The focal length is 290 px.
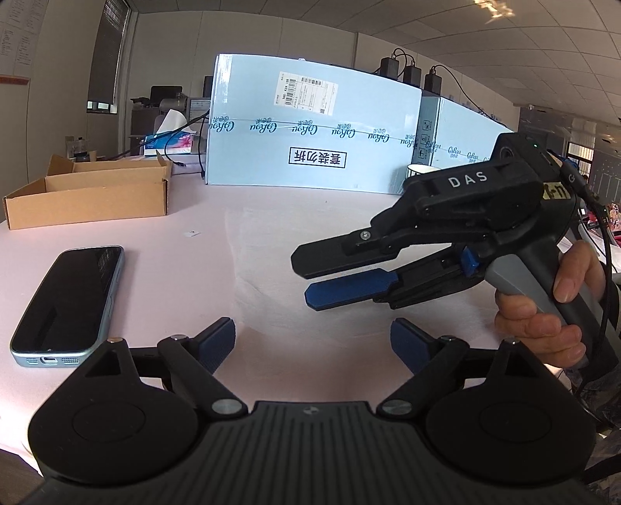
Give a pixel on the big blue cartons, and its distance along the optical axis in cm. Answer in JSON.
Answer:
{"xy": [311, 128], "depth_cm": 58.0}

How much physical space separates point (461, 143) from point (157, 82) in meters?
4.121

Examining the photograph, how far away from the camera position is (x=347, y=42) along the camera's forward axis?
3700 mm

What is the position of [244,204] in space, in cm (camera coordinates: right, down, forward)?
(-10.8, -7.8, 45.8)

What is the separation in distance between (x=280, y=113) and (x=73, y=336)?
1.791 feet

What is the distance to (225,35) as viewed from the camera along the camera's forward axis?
124.66 inches

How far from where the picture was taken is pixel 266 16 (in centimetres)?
319.1

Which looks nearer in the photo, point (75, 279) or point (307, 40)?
point (75, 279)

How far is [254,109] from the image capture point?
530mm

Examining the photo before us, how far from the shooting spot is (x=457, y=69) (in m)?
4.256

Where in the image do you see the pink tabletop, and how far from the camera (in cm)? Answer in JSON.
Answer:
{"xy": [163, 241], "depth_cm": 29.1}

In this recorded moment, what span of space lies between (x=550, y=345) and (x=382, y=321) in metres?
0.127

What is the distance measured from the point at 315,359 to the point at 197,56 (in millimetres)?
4432

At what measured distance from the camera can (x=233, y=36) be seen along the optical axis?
3.211 m

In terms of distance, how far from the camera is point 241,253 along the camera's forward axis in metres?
0.288

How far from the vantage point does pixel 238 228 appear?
13.92 inches

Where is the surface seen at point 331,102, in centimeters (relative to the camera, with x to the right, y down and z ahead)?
(4.3, -32.2, 56.5)

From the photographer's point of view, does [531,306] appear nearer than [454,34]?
Yes

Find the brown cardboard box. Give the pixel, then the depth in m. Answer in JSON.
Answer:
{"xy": [89, 190], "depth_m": 0.298}

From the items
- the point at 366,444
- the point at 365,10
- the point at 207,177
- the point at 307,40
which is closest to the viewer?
the point at 366,444

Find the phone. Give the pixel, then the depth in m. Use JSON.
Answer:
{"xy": [68, 299], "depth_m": 0.152}
